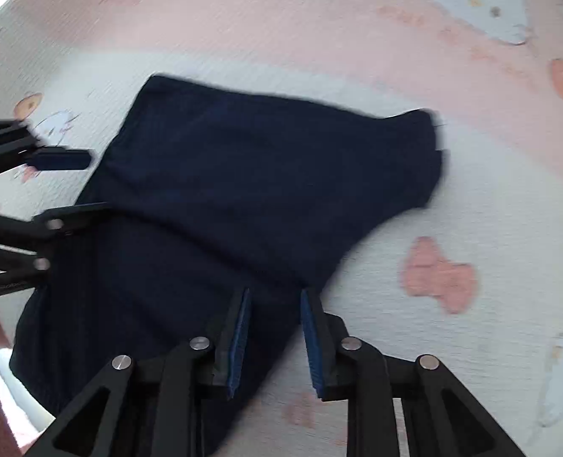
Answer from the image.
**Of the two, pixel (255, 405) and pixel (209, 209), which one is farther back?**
pixel (209, 209)

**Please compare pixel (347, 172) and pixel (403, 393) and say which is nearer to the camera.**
pixel (403, 393)

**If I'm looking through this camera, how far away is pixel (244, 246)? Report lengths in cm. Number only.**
16.3

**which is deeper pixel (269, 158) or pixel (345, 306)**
pixel (269, 158)

